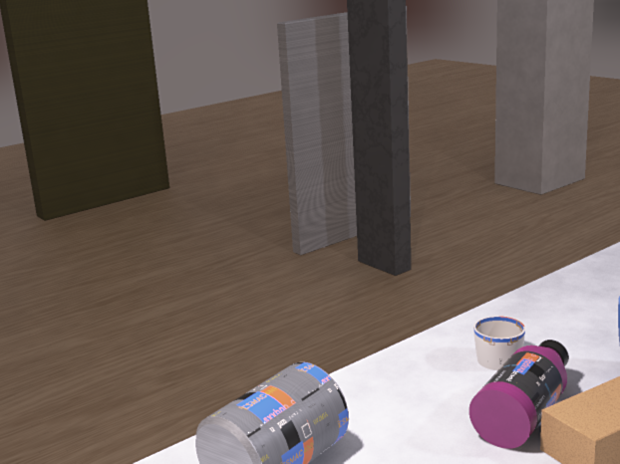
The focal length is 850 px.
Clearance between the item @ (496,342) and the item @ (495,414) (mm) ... 20
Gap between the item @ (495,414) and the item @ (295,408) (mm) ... 102
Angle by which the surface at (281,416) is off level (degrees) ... 39
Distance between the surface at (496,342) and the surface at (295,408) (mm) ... 244
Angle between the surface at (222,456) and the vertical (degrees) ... 0
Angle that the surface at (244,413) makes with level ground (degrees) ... 9
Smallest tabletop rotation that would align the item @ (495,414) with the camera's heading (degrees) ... 36
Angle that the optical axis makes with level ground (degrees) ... 20
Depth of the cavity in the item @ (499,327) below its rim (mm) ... 34
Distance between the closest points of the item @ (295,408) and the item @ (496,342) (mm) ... 183
